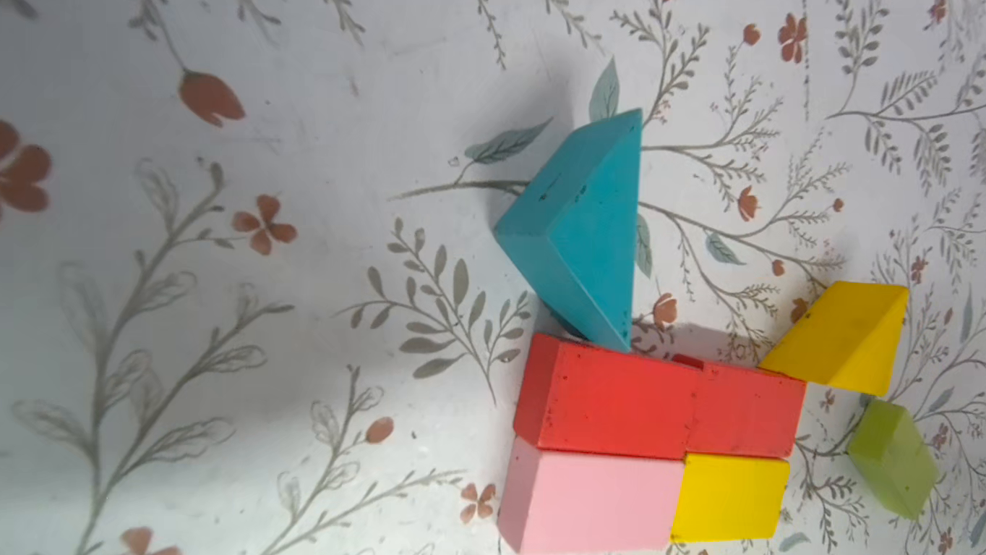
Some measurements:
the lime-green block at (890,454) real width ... 3.5 centimeters
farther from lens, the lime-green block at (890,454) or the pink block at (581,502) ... The lime-green block
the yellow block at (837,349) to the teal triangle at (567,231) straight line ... 13.2 centimeters
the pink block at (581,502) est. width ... 2.9 centimeters
